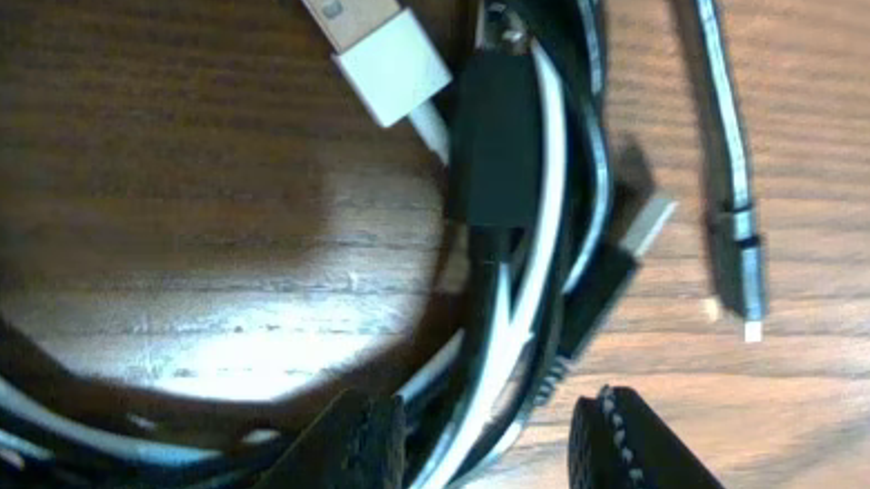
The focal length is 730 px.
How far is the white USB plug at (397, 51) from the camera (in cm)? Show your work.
Real size ≈ 1.4 cm
Opposite edges: (351, 82), (426, 33)
Apparent size = √((426 − 351)² + (82 − 33)²) = 90 px
Distance = focal length × real size ÷ apparent size = 730 × 1.4 ÷ 90 = 11.4 cm
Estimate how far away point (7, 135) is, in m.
0.10
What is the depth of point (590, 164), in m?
0.12
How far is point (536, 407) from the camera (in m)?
0.14
